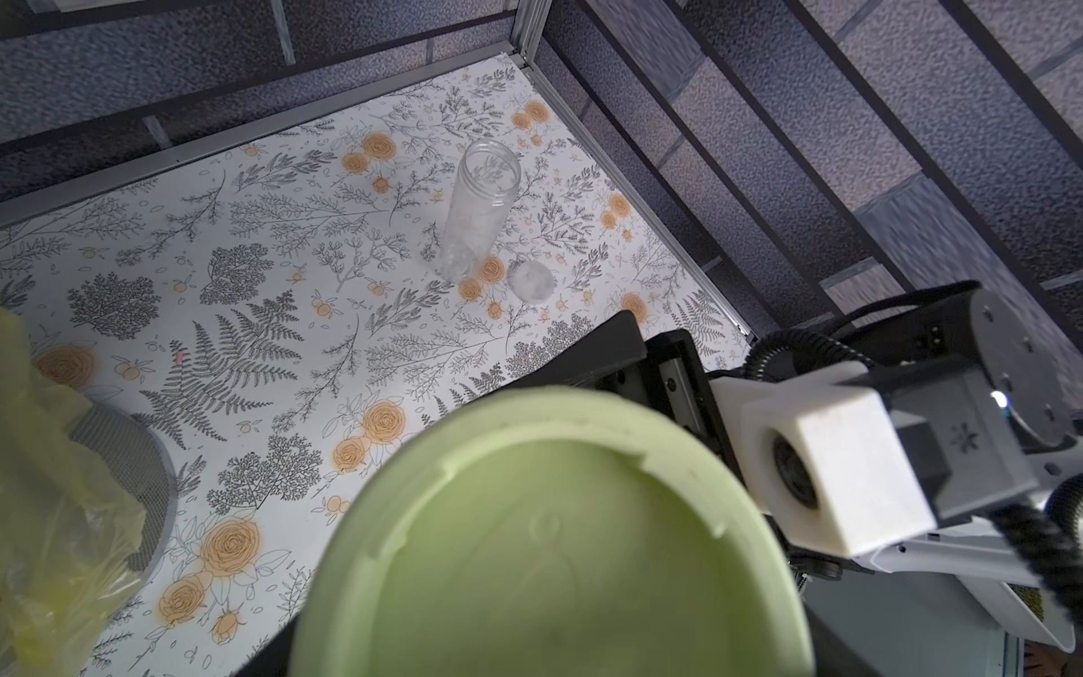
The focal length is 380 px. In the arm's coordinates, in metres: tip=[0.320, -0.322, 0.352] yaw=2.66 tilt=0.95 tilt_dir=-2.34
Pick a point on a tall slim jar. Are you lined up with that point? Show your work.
Tall slim jar: at (487, 179)
Where the gripper would land if it went straight down: (425, 528)
Gap right in the image ≈ 0.002 m
Gap up in the image ≈ 0.253 m
Image right, in the arm's axes = (cos(yaw), sin(yaw)) = (cos(2.66), sin(2.66)) = (-0.886, 0.463)
Image up, in the arm's axes = (-sin(yaw), cos(yaw)) = (-0.463, -0.886)
Move = gap right × image right + gap up × image up = 0.002 × (-0.886, 0.463) + 0.253 × (-0.463, -0.886) = (-0.119, -0.223) m
Target = tip + move = (0.320, -0.322) + (-0.119, -0.223) = (0.201, -0.545) m
Length of the move = √((-0.119)² + (-0.223)²) = 0.253 m
Lined up (within 0.02 m)? 0.253 ≥ 0.02, so no
